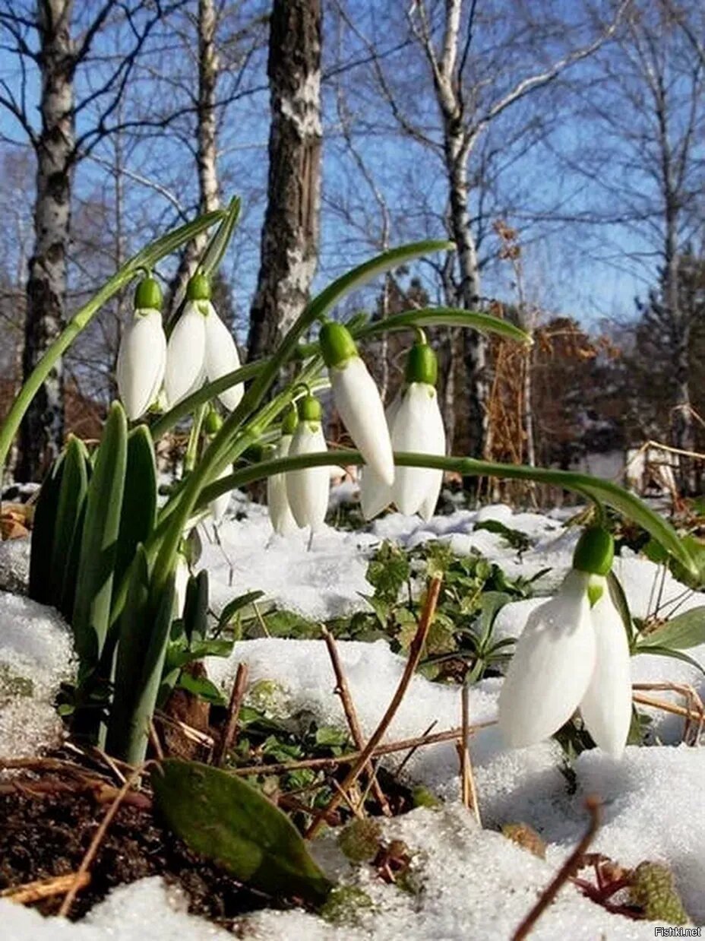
What's the distance to the green stalk arching at <478, 469> from the camera position, in cm? Round it. Number only.
=> 24
So how far away from us is the dried twig at <356, 755> in this picture, in cm? Round it. Number only.
=> 25
Along the viewing direction, how far away is the green leaf at <99, 541>, in cm? Round it. Number only.
=> 27
Which is closer to the camera if you compare the surface at <570, 622> and the surface at <75, 721>?
=> surface at <570, 622>
closer to camera: the surface at <166, 712> or the surface at <539, 628>?
=> surface at <539, 628>
How far apart, point to point, are the green stalk arching at <478, 469> and the surface at <75, 721>, in cm? Round it. Number only.
=> 8
